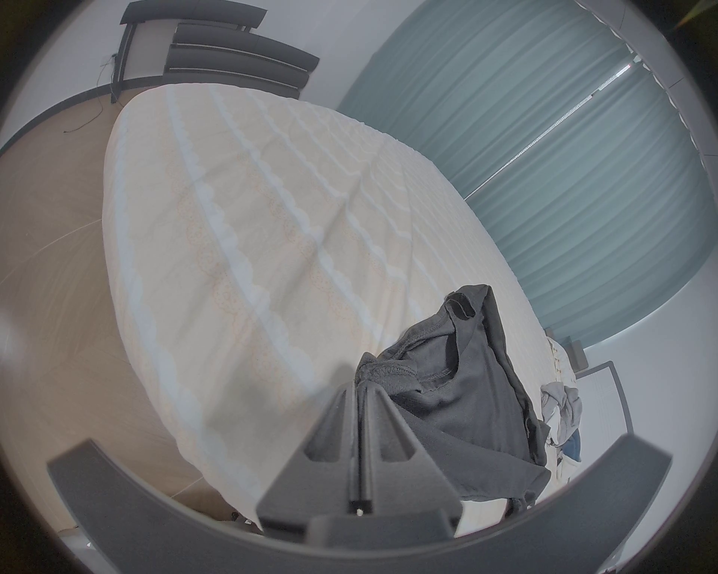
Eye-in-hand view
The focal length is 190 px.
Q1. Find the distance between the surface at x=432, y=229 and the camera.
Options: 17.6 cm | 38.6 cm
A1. 38.6 cm

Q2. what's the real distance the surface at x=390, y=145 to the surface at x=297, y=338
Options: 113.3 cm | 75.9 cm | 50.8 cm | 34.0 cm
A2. 75.9 cm

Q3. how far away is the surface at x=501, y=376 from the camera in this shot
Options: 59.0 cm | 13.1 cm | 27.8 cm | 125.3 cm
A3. 27.8 cm

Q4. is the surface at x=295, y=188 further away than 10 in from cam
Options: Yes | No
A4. No

